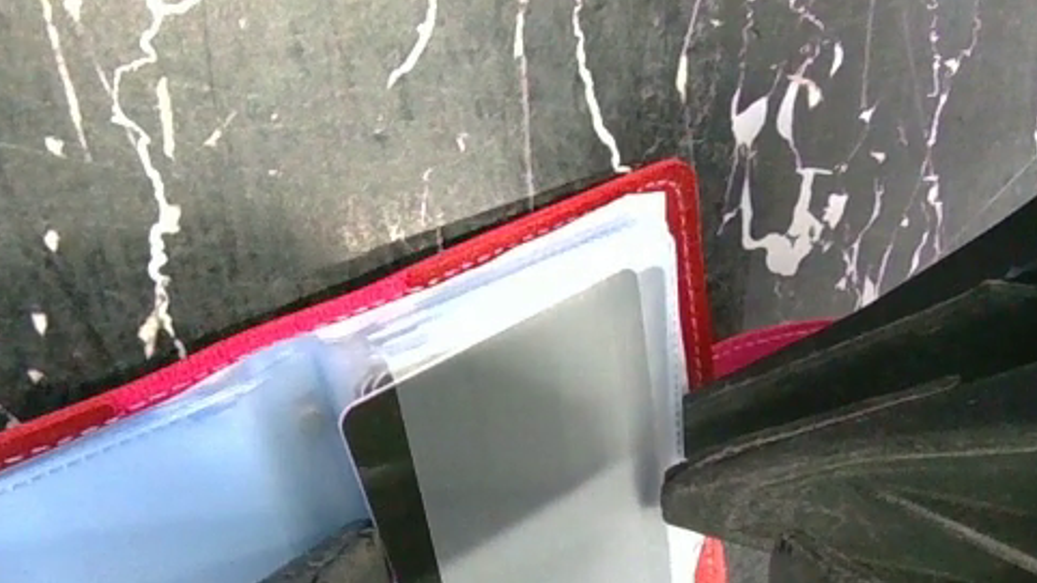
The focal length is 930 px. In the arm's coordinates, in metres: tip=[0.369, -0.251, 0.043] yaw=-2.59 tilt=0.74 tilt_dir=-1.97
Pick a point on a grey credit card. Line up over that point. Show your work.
Grey credit card: pixel (504, 446)
Spot straight below the gripper: (534, 510)
Offset right in the picture ≈ -0.006 m
Offset up in the picture ≈ 0.014 m
Picture right, in the arm's axes = (cos(yaw), sin(yaw)) = (cos(-2.59), sin(-2.59)) = (-0.852, -0.524)
Picture up, in the arm's axes = (-sin(yaw), cos(yaw)) = (0.524, -0.852)
Move = offset right × picture right + offset up × picture up = -0.006 × (-0.852, -0.524) + 0.014 × (0.524, -0.852) = (0.012, -0.009) m
New position = tip + move = (0.369, -0.251) + (0.012, -0.009) = (0.381, -0.260) m
Distance to move = √(0.012² + (-0.009)²) = 0.015 m
Lined up before moving (within 0.02 m)? 0.015 < 0.02, so yes
